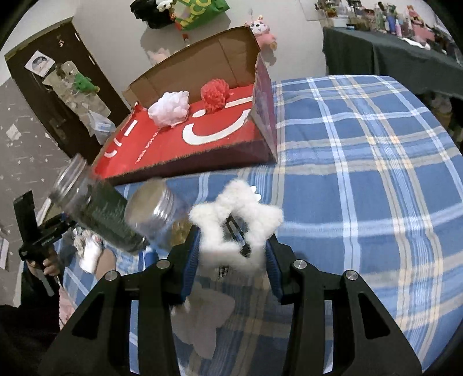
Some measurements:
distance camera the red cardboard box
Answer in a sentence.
The camera is separated from the red cardboard box by 24.2 cm.
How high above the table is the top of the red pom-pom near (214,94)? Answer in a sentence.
The top of the red pom-pom near (214,94) is 5.0 cm above the table.
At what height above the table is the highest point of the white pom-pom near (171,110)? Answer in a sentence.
Measured up from the table, the highest point of the white pom-pom near (171,110) is at 6.3 cm.
